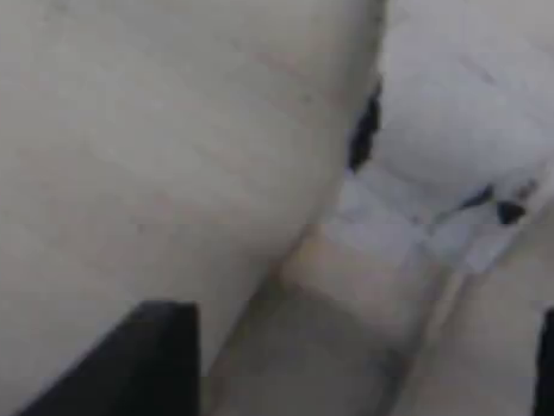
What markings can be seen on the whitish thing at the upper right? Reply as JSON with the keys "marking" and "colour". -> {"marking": "a few irregular patches", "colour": "black"}
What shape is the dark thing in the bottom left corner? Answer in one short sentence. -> It is a blocky shape with a slanted left side and a roughly straight right side.
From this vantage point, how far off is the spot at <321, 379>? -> 15.0 cm.
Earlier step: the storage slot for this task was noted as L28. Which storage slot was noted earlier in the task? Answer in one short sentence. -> The storage slot noted earlier was L28.
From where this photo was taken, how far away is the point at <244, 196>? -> 14.8 cm.
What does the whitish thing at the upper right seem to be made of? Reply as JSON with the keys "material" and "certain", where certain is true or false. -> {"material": "possibly thin plastic or paper", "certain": false}
